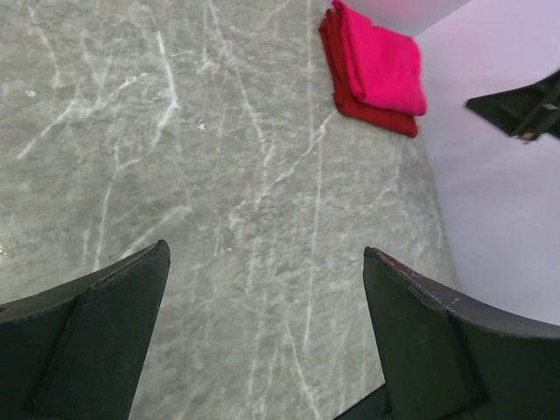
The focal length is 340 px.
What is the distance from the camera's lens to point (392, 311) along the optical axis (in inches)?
4.36

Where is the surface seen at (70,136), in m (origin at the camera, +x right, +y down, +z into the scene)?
(-0.206, -0.075, 0.336)

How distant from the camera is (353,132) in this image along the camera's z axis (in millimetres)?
642

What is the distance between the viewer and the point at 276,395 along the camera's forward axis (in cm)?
42.1

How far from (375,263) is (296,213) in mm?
377

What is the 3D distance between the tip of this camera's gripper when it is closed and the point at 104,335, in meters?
0.071

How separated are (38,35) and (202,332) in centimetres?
34.8

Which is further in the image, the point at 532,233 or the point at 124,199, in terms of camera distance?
the point at 532,233

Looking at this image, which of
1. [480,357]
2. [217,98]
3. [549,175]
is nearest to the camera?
[480,357]

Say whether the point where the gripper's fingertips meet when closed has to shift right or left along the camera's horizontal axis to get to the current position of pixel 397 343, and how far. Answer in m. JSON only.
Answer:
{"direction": "right", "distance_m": 0.043}

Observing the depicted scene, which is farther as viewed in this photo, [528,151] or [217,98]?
[528,151]

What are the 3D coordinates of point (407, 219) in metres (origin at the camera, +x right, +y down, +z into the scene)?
(0.263, 0.014, 0.699)

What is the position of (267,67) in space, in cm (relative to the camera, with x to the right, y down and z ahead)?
(-1.8, -22.5, 53.2)

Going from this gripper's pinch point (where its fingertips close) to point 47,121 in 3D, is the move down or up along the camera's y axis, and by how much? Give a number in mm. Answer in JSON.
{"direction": "up", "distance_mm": 105}

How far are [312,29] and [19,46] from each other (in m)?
0.471

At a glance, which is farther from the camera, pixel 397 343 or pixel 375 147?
pixel 375 147

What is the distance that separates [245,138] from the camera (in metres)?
0.476

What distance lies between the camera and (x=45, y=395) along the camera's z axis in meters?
0.073

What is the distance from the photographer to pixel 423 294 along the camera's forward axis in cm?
9.1

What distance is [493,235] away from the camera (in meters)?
0.749

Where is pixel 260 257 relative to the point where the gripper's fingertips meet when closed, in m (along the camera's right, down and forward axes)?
(-0.018, 0.042, 0.300)

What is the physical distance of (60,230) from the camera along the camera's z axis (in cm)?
31.4

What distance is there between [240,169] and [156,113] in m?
0.124

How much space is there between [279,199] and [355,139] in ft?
0.782

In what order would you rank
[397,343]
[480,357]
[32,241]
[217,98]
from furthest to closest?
[217,98] > [32,241] > [397,343] > [480,357]

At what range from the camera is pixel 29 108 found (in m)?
0.318

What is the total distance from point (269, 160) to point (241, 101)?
9.1 centimetres
